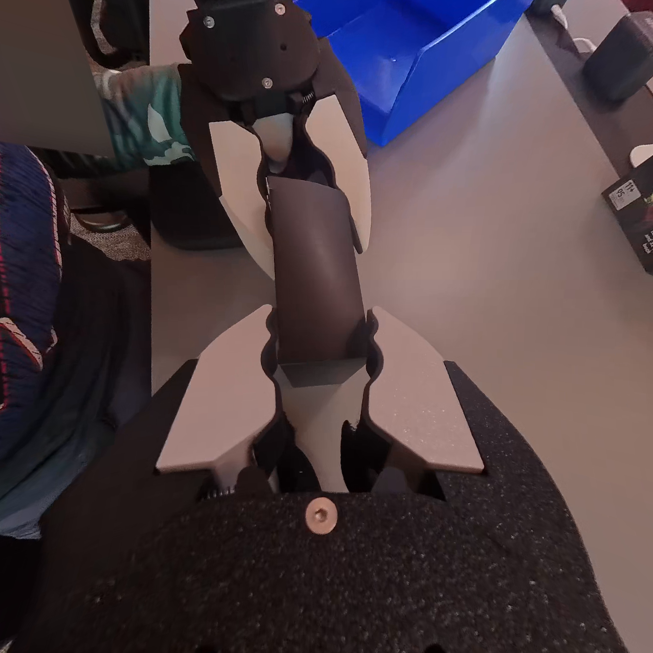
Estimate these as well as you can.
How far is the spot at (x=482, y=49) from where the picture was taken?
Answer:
About 33.6 cm
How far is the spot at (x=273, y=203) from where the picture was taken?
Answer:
About 14.5 cm
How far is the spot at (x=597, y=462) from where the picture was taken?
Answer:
About 24.4 cm
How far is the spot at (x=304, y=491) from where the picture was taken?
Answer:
About 20.7 cm
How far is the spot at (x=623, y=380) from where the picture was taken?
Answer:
About 26.8 cm
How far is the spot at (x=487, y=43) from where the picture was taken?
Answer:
About 33.4 cm
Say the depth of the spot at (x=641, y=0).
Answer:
About 125.6 cm
